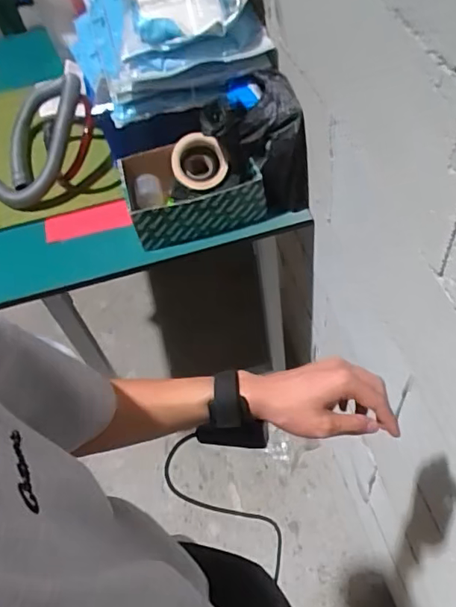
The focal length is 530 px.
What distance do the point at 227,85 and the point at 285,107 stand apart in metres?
0.152

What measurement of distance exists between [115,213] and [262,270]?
0.317m

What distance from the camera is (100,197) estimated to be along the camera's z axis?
1.111 metres

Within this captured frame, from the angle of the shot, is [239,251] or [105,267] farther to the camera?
[239,251]

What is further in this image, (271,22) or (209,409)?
(271,22)

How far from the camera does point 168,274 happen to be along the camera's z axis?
1.798 m

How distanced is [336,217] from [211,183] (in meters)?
0.281

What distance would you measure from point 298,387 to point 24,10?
1578 mm

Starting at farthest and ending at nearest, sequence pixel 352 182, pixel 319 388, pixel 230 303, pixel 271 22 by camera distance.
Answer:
pixel 230 303 → pixel 271 22 → pixel 352 182 → pixel 319 388

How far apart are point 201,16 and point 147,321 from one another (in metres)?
1.180

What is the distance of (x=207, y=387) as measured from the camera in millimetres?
494

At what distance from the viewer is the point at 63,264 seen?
1.082m

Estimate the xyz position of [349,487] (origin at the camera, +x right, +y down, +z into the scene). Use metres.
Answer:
(0.330, 0.498, 1.410)

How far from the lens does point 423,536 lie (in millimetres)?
859

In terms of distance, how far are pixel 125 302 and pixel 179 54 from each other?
109.9 cm

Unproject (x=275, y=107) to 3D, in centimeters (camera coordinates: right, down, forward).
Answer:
(8.3, -33.5, 91.5)

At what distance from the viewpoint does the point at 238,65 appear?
993 mm

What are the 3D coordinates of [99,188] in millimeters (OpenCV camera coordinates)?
(-265, -239, 1131)

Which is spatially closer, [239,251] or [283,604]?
[283,604]

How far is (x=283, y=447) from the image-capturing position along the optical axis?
1.482 meters

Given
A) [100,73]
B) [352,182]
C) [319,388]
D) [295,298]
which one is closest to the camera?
[319,388]

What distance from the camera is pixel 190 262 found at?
1725 mm

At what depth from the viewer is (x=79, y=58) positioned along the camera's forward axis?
1.225m
